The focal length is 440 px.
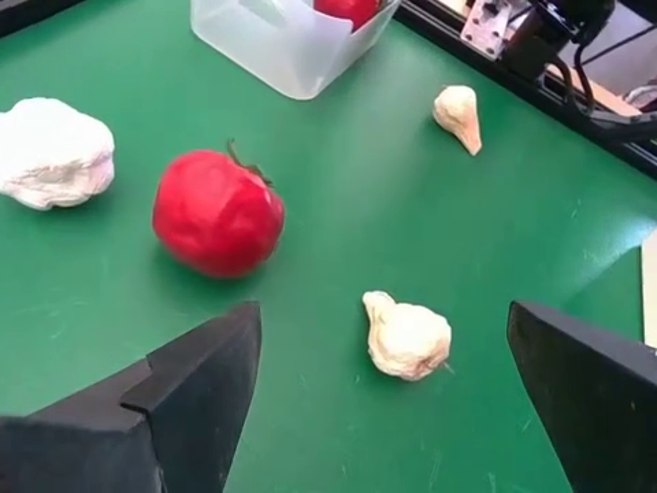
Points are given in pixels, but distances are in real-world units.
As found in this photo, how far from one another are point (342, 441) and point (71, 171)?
0.20 meters

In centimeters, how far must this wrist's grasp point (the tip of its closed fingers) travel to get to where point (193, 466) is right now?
5.3

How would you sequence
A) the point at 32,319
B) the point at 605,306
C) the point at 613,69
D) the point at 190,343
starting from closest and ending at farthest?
the point at 190,343
the point at 32,319
the point at 605,306
the point at 613,69

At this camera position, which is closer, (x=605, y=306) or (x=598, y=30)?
(x=605, y=306)

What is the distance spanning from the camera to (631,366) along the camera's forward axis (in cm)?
6.8

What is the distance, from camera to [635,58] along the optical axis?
2853 mm

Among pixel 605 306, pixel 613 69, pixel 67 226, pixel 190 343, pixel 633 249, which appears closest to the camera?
pixel 190 343

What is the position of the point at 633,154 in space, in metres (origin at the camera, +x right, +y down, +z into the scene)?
(0.377, -0.114, 0.532)

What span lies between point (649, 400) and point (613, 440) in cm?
1.2

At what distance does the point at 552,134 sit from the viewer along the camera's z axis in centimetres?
50.8

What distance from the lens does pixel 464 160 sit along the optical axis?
418 mm

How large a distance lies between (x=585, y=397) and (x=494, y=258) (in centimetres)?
29.8

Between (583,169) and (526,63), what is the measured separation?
140 mm

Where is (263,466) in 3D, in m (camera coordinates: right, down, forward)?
(-0.032, 0.109, 0.218)

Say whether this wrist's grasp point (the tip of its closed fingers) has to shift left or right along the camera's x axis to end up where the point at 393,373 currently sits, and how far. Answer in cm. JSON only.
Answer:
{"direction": "right", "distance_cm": 2.3}

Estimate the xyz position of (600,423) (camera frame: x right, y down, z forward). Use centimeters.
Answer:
(4.6, 3.0, 7.2)

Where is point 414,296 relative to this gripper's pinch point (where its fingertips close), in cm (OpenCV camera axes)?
(4.6, 1.5, 20.0)

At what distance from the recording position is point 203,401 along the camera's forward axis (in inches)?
2.98

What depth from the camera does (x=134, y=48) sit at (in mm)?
346

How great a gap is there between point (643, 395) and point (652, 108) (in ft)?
10.91

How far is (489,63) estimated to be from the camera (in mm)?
518

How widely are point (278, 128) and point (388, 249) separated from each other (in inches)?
5.12

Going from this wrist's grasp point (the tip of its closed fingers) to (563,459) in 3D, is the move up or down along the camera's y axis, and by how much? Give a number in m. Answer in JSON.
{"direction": "down", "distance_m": 0.021}

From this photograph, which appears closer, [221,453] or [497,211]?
[221,453]

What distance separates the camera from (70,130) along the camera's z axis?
227 mm

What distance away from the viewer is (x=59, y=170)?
0.23 m
